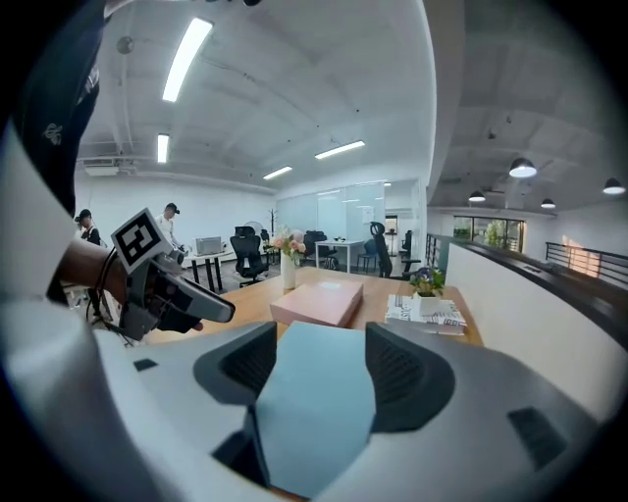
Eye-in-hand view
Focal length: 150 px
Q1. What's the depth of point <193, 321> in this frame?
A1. ~0.13m

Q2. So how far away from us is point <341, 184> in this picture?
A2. ~4.23m

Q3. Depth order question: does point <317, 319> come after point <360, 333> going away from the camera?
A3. Yes

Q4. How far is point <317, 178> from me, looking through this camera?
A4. ~4.70m

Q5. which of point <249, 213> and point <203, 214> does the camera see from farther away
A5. Point <249, 213>

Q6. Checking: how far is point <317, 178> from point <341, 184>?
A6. ~0.98m

